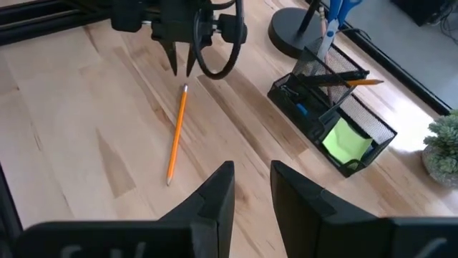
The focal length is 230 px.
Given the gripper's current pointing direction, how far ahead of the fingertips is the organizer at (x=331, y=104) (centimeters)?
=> ~30.7 cm
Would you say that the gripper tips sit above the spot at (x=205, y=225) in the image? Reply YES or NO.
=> YES
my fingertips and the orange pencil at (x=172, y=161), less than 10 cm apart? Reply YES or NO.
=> NO
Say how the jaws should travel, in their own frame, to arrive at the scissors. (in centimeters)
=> Right 16.4 cm; up 9.6 cm; forward 34.0 cm
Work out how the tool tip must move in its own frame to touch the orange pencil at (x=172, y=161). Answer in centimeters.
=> Left 10.3 cm; down 11.4 cm; forward 21.8 cm
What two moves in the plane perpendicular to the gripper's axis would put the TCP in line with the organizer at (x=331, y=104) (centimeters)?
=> Right 16.3 cm; down 4.8 cm
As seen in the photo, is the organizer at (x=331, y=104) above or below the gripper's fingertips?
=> Above
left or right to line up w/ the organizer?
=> Right
